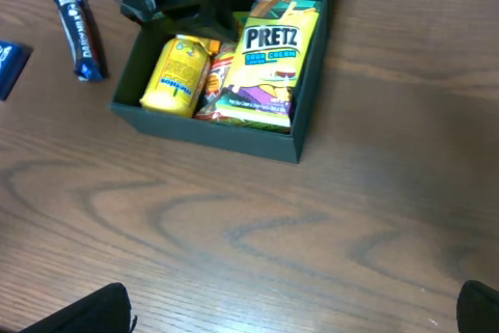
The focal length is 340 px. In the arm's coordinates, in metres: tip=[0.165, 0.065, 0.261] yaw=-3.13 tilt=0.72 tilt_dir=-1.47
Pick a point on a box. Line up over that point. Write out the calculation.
Box: pixel (260, 143)
Where the gripper would land: (309, 291)
Gap right in the picture ≈ -0.048 m
Gap up in the picture ≈ 0.149 m
Picture right, in the arm's axes = (cos(yaw), sin(yaw)) = (cos(-3.13), sin(-3.13)) = (-1.000, -0.012)
Picture up, in the arm's axes = (-sin(yaw), cos(yaw)) = (0.012, -1.000)
Move = gap right * picture right + gap up * picture up = -0.048 * (-1.000, -0.012) + 0.149 * (0.012, -1.000) = (0.050, -0.148) m
Target = tip + move = (0.165, 0.065) + (0.050, -0.148) = (0.215, -0.083) m
Length of the move = sqrt(0.050^2 + (-0.148)^2) = 0.156 m
Lined up before moving (within 0.02 m)? 0.156 >= 0.02, so no
